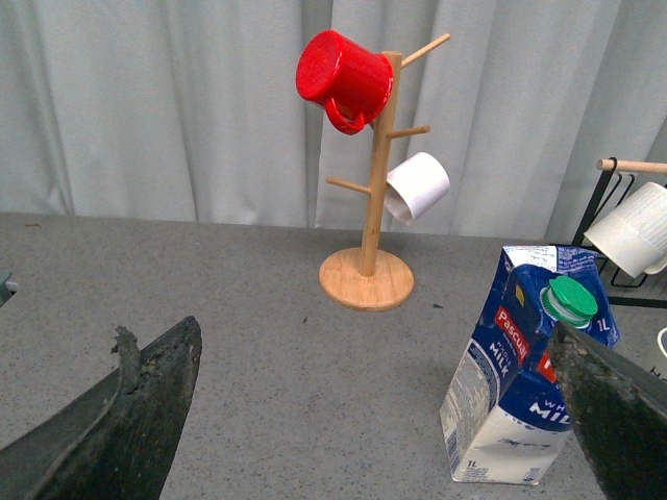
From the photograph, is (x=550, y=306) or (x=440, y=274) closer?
(x=550, y=306)

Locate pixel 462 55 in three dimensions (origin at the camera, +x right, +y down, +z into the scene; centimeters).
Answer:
(16.6, -25.7, 53.0)

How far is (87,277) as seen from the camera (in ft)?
1.807

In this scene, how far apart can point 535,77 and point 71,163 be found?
68.5 centimetres

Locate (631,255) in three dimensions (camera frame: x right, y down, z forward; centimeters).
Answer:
(36.5, -0.1, 50.4)

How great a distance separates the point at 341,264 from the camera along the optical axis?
58.7cm

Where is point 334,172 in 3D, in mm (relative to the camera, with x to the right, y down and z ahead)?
(2, -125, 617)

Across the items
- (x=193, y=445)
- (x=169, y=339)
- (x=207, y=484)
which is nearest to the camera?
(x=169, y=339)

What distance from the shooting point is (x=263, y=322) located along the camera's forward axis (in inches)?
19.70

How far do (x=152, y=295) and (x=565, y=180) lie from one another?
0.643 metres

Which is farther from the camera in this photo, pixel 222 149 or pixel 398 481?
pixel 222 149

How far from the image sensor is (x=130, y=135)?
0.607 meters

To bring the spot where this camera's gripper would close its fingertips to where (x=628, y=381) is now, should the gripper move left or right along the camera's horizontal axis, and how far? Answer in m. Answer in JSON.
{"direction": "right", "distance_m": 0.044}

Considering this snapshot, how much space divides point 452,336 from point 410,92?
333mm

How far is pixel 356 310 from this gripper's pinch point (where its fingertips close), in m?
0.428

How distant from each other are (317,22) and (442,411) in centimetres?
49.0

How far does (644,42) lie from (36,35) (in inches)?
31.50

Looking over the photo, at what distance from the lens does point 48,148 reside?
2.084 feet

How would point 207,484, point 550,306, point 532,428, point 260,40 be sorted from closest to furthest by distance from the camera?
point 550,306
point 532,428
point 207,484
point 260,40

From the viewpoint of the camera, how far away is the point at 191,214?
2.244 feet

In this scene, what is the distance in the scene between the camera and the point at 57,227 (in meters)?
0.646

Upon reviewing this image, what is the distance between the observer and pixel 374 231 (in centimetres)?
52.6

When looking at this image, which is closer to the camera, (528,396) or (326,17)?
(528,396)

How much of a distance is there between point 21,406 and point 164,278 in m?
0.214

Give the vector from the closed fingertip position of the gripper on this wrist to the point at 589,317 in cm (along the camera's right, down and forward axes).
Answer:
(14.3, 1.8, 14.5)

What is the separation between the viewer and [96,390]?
0.071 meters

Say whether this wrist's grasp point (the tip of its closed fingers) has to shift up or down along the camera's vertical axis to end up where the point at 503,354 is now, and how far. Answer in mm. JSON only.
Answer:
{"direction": "down", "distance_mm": 55}
